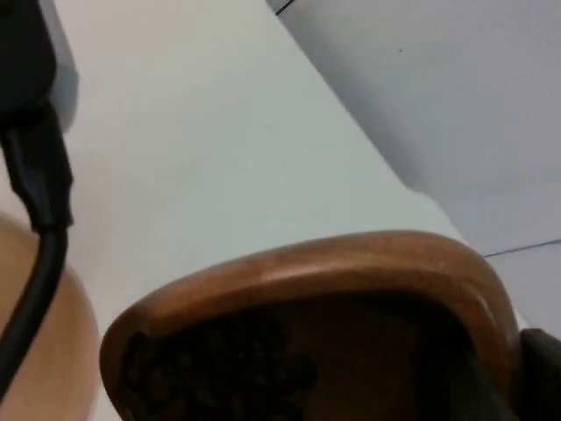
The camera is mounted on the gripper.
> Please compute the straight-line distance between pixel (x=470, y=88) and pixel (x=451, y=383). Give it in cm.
51.1 centimeters
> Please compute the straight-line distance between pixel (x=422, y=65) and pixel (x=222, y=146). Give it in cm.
23.1 centimeters
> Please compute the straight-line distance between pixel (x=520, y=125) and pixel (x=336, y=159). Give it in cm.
18.8 centimeters
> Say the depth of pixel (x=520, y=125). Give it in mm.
548 millimeters
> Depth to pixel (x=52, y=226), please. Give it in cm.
10.6 centimeters
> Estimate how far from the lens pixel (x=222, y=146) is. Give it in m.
0.492 meters
